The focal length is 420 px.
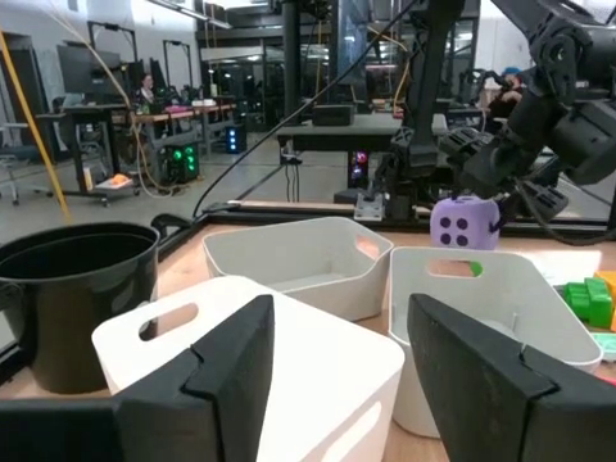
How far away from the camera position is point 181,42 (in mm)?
5233

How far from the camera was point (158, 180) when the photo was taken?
454.7 cm

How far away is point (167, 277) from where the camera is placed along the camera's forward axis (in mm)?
593

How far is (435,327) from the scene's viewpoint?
0.288 ft

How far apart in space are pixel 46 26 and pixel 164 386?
6085 millimetres

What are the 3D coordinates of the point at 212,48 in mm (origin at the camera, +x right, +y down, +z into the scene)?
(-1233, -2357, 5336)

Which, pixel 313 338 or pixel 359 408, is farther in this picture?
pixel 313 338

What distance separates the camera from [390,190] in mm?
744

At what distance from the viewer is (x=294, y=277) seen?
57.2 centimetres

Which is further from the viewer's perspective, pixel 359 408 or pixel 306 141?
pixel 306 141

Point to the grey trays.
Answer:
(488, 315)

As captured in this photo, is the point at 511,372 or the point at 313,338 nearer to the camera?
the point at 511,372

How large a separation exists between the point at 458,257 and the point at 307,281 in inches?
8.10

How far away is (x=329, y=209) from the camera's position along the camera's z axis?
0.869 meters

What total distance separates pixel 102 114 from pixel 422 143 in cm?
443.9

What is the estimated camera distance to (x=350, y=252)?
1.818ft

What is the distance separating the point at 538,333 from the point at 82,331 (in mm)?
403

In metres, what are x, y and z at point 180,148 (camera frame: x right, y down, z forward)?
(-1.416, -0.916, 4.587)
